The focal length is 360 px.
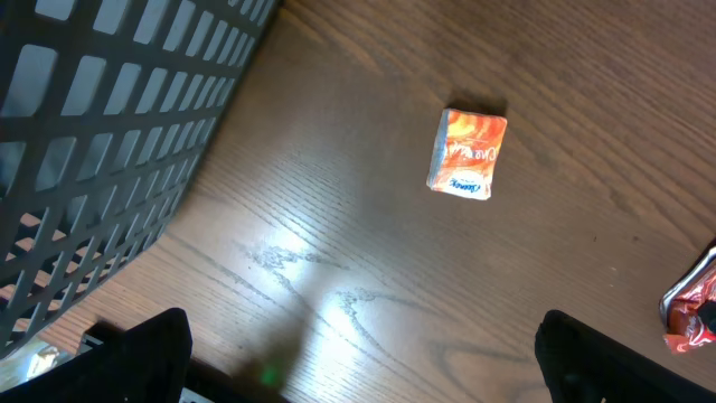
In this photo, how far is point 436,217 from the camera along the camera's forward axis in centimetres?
36.2

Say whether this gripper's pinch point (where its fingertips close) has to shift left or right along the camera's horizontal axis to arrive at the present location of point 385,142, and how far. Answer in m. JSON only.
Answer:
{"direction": "right", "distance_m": 0.025}

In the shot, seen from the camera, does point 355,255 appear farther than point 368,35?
Yes

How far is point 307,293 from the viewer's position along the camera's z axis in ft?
1.281

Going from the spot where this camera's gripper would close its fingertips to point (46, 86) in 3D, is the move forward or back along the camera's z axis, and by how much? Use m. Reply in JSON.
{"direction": "forward", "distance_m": 0.027}

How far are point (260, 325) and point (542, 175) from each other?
1.092 ft

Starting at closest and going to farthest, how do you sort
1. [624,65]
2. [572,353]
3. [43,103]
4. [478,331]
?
[572,353] < [43,103] < [624,65] < [478,331]

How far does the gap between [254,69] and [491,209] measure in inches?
10.44

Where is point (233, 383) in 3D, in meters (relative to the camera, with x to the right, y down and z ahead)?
(-0.149, 0.211, 0.422)

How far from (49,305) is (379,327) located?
0.284m

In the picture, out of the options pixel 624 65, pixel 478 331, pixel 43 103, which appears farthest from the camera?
pixel 478 331

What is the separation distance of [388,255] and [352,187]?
0.262ft

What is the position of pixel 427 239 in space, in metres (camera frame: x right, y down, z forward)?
(0.068, 0.037, 0.368)

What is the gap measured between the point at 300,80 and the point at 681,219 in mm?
390

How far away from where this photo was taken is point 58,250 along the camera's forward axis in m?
0.187

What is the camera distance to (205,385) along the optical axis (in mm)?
409

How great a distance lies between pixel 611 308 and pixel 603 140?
174mm

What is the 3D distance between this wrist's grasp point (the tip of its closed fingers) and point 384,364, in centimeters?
34.2

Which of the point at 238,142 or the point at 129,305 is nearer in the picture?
the point at 238,142

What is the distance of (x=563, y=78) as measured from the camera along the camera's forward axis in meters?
0.325

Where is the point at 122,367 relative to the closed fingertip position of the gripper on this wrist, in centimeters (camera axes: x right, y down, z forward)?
(-4.8, 0.0, -2.1)

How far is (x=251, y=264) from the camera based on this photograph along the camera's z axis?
0.387m

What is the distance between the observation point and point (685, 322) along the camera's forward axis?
365 millimetres

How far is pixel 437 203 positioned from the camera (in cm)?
35.9

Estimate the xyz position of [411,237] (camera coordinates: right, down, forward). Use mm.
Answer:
(51, 36, 369)

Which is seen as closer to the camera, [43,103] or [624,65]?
[43,103]

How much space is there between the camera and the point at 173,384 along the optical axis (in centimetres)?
9.4
